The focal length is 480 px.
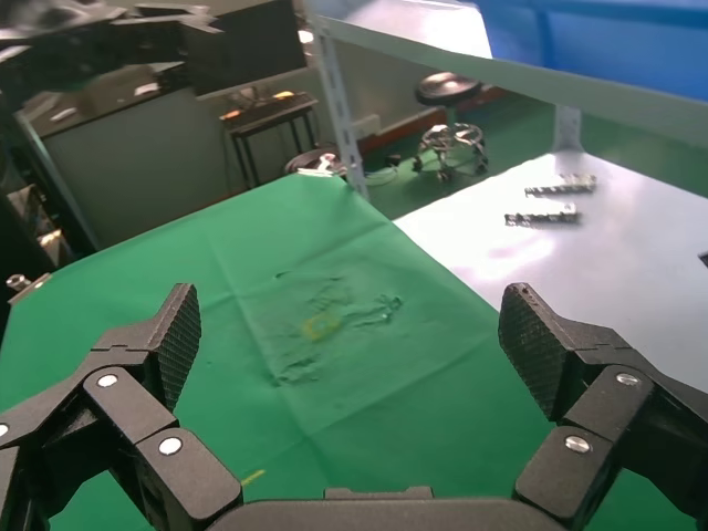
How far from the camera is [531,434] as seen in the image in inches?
17.71

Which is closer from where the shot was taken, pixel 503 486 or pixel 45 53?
pixel 45 53

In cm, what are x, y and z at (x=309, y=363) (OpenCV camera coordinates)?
(-5.4, 11.6, 57.0)

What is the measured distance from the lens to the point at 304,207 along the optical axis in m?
0.89

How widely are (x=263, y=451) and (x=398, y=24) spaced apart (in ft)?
1.64

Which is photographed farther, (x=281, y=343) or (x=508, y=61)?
(x=281, y=343)

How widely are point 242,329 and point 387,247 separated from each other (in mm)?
244

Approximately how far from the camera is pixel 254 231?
857mm

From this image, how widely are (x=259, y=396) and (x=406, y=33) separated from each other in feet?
1.44

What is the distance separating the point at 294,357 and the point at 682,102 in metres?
0.44

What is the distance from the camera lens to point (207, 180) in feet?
11.01

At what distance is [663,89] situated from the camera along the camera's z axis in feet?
1.01

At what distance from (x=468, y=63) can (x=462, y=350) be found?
0.963ft

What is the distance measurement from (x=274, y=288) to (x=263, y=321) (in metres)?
0.07

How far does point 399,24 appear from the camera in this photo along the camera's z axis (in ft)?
1.87

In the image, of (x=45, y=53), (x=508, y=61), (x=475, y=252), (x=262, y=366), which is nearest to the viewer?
(x=45, y=53)

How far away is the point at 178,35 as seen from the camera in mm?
304

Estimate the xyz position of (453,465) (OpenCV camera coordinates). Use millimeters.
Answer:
(88, 180, 438)

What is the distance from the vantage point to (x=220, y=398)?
1.811 ft

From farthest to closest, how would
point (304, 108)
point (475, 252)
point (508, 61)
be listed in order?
point (304, 108)
point (475, 252)
point (508, 61)

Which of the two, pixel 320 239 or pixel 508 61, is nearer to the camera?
pixel 508 61

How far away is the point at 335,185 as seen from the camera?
3.068ft

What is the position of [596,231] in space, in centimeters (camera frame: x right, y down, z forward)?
(36.6, -5.1, 75.2)
